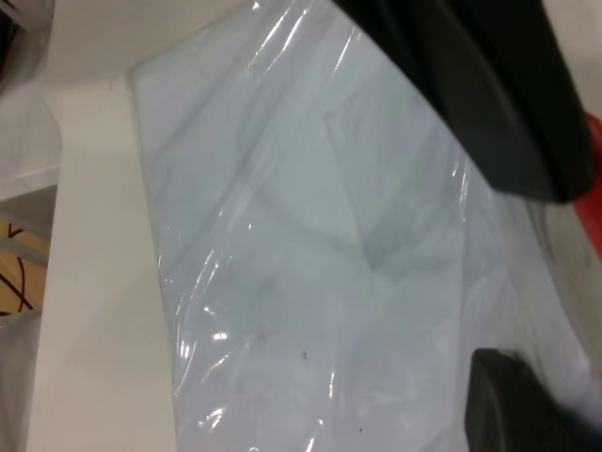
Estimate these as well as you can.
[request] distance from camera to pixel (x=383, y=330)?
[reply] It's 237 mm away.
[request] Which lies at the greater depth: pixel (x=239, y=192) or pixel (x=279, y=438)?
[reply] Pixel (x=239, y=192), it's more distant.
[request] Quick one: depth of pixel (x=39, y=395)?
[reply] About 300 mm from the camera.
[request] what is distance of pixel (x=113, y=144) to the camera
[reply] It's 351 mm away.
